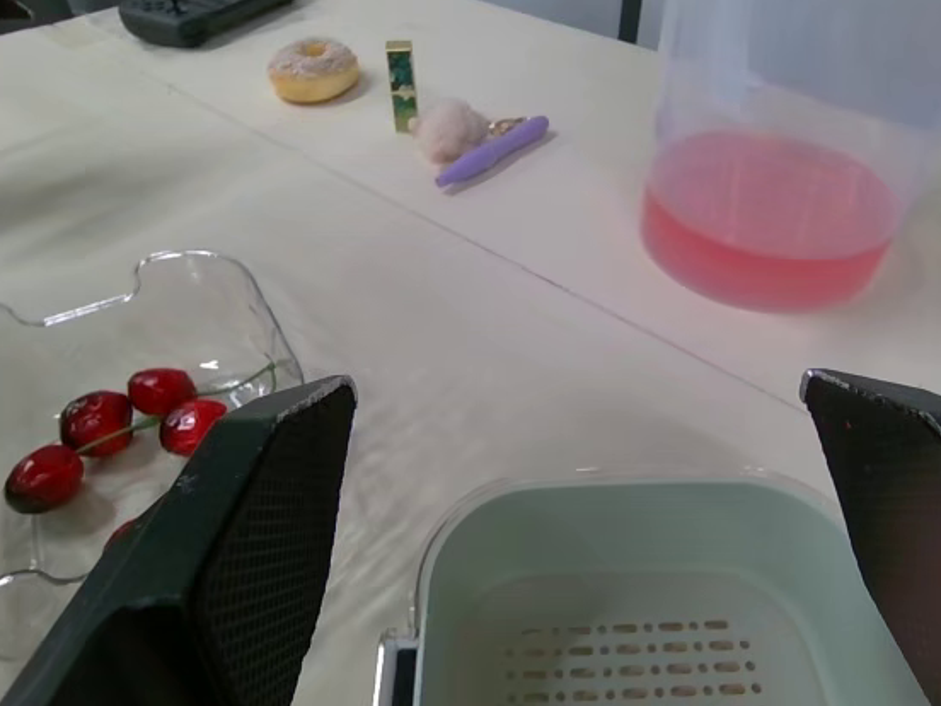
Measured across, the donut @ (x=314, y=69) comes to 8.0 cm.
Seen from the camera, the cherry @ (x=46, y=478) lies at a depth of 29.4 cm.
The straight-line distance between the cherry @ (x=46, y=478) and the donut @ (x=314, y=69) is 43.4 cm.
